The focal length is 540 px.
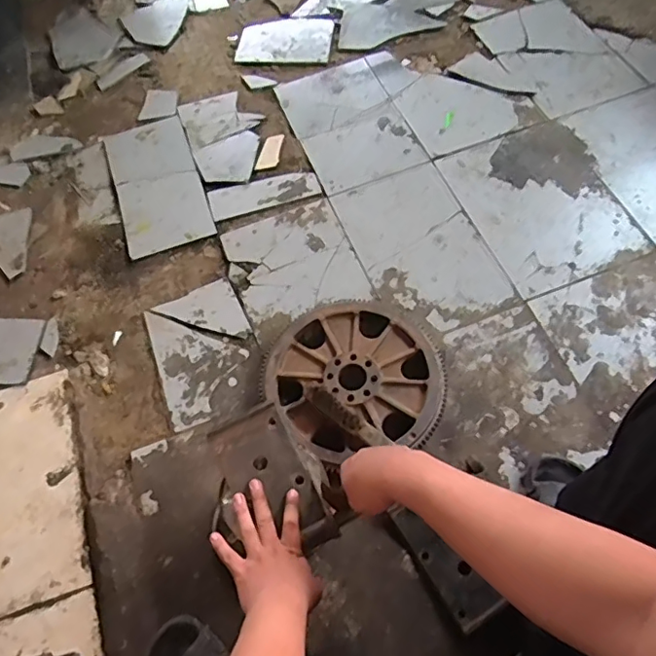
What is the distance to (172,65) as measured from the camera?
1.329m

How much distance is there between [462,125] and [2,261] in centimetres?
101.3

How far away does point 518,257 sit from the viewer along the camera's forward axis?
3.434 feet

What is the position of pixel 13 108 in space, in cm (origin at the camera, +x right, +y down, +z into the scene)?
(-73.5, -51.3, 126.4)

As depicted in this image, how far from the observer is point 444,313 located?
101.0cm

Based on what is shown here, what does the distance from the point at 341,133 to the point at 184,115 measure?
37.3 centimetres

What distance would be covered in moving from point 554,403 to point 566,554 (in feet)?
1.705

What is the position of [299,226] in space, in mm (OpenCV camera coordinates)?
(-59, -210, 1119)

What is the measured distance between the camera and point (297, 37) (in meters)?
1.340

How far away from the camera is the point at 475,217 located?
3.540ft

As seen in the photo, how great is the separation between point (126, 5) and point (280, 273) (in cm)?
91.9

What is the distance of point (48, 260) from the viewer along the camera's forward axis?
1.121 metres

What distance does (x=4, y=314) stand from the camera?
106.9 cm

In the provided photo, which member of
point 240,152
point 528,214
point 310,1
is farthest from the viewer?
point 310,1

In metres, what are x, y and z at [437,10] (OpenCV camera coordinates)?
(0.264, -0.765, 1.304)

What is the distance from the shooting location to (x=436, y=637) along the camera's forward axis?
766 mm

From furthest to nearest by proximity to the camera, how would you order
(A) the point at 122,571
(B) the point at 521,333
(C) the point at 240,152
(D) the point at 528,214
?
1. (C) the point at 240,152
2. (D) the point at 528,214
3. (B) the point at 521,333
4. (A) the point at 122,571

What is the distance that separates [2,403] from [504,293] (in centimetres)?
94.2

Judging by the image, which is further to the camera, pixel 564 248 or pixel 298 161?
pixel 298 161

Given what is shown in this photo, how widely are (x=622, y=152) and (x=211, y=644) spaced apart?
112.7 centimetres

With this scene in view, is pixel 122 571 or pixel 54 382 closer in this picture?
pixel 122 571

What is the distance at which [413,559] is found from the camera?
81.8cm

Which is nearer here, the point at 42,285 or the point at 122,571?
the point at 122,571
